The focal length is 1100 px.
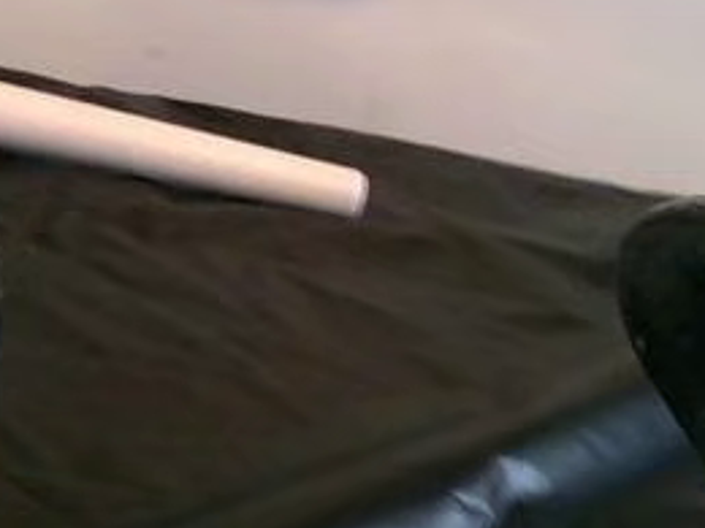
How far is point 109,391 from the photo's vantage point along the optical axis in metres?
0.363

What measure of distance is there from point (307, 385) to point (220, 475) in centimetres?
6.8

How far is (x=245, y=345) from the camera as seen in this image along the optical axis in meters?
0.413

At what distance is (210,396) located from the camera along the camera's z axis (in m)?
0.375

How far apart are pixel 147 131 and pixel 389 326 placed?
0.148 meters

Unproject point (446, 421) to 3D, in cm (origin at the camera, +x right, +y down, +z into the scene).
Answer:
(3.1, 5.4, 39.4)

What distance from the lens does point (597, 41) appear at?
2.327 feet

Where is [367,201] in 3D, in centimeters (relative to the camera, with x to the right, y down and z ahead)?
(0.6, -3.2, 55.5)

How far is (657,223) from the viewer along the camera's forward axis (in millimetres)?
100

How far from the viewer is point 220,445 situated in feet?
1.154

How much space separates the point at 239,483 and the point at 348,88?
0.418 meters

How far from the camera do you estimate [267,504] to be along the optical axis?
329 millimetres

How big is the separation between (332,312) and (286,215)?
8.3 cm

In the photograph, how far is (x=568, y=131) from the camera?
28.59 inches

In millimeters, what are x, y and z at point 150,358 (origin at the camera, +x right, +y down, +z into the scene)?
(-72, 33, 389)

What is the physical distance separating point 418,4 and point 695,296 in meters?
0.627

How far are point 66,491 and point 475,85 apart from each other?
0.468 m

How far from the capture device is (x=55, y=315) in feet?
1.307
